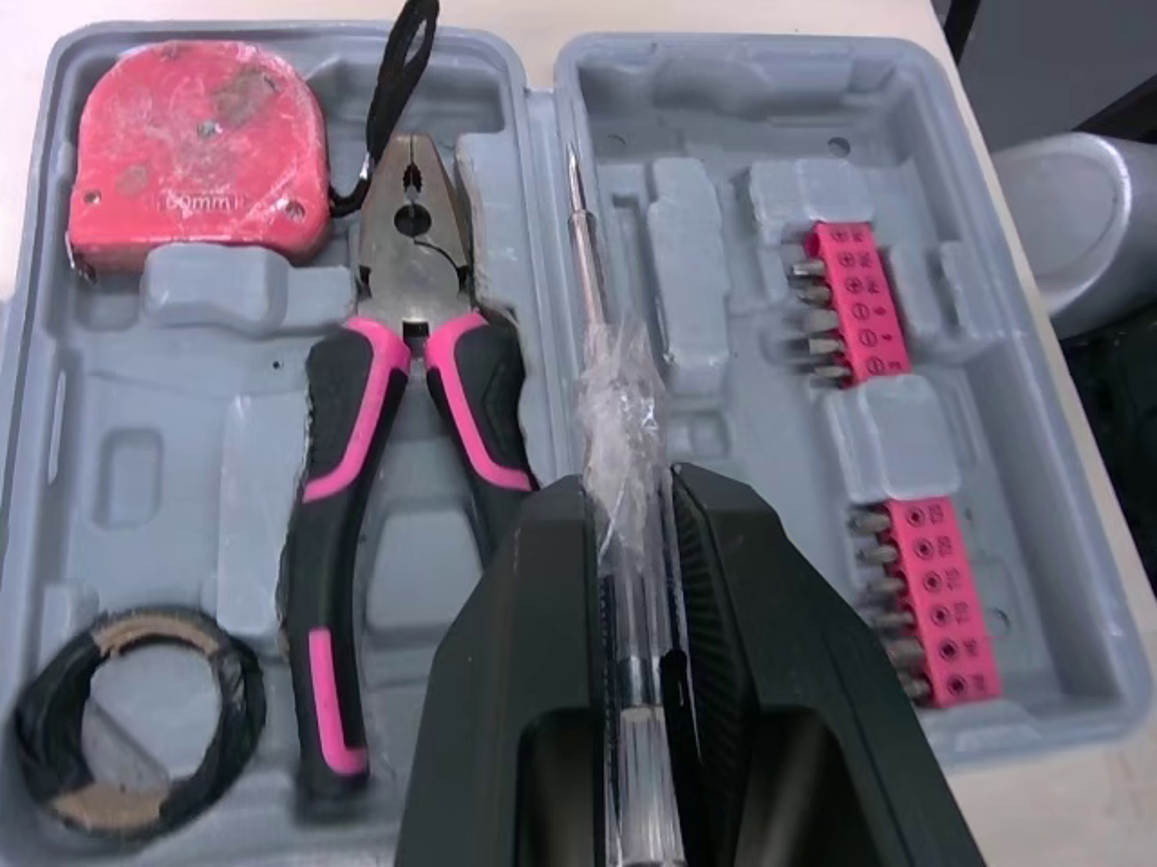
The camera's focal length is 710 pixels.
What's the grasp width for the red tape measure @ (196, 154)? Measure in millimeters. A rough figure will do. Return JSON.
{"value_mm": 58}
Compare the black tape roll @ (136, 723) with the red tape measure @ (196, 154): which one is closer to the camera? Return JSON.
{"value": "black tape roll"}
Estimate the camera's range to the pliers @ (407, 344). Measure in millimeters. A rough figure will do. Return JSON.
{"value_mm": 172}
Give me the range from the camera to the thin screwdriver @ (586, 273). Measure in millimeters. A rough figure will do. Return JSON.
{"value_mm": 135}
